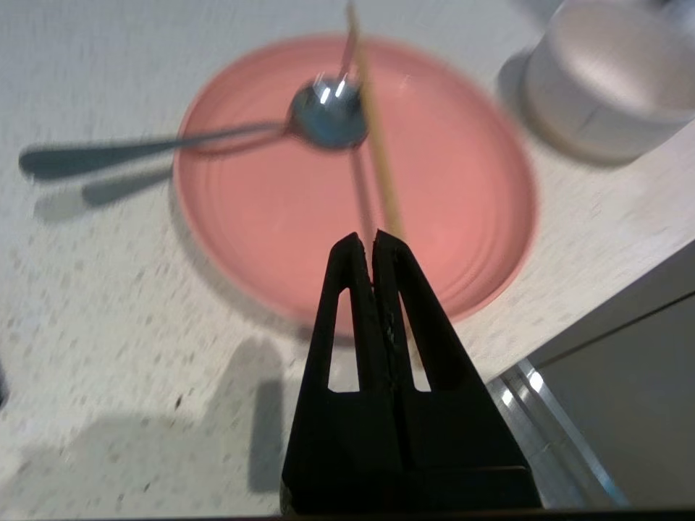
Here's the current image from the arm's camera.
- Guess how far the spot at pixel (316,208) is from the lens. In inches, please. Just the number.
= 10.7
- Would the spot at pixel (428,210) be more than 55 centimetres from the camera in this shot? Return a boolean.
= false
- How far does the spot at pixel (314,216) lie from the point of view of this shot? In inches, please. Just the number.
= 10.6
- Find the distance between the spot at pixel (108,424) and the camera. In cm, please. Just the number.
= 20.2
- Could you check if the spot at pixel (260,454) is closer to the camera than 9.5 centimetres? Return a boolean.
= false
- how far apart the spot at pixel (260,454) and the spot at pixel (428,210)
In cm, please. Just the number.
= 16.3
